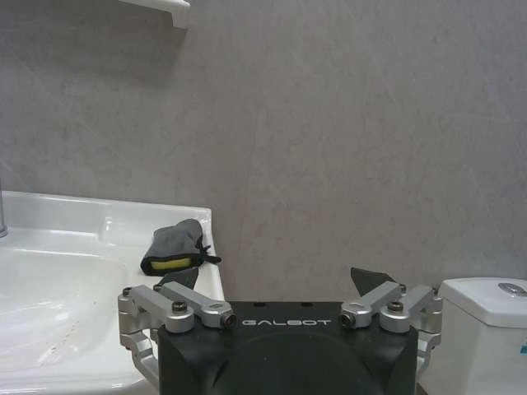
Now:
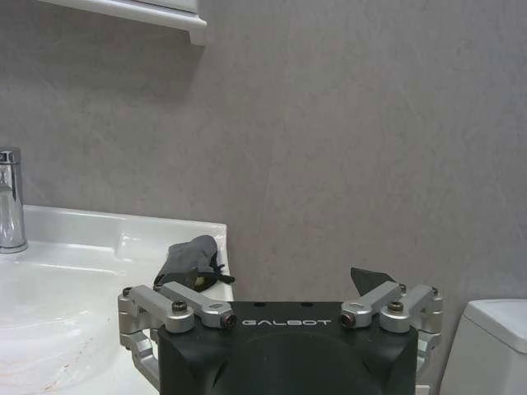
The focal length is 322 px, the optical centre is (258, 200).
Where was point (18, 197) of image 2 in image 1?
out of view
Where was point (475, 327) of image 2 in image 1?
[448, 304]
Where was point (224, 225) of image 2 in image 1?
[208, 210]
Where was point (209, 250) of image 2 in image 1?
[195, 233]
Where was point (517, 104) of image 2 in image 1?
[489, 92]
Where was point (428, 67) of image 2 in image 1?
[406, 54]
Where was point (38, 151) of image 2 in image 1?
[16, 134]
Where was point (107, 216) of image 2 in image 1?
[90, 202]
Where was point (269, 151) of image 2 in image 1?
[253, 136]
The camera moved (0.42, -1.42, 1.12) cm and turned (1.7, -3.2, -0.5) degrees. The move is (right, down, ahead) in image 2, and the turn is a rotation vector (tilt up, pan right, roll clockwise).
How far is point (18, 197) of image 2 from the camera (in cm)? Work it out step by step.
Same point in image 1: out of view, so can't triangulate
Estimated depth: about 57.3 cm
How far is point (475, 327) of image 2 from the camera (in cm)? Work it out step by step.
Same point in image 1: (448, 304)
Lens distortion: small
Without the rotation = (448, 304) rotated by (-1.7, 3.2, 0.5) degrees = (474, 320)
Shift in y = 320 - 327 = -7 px, too small to triangulate
Estimated depth: about 83.1 cm
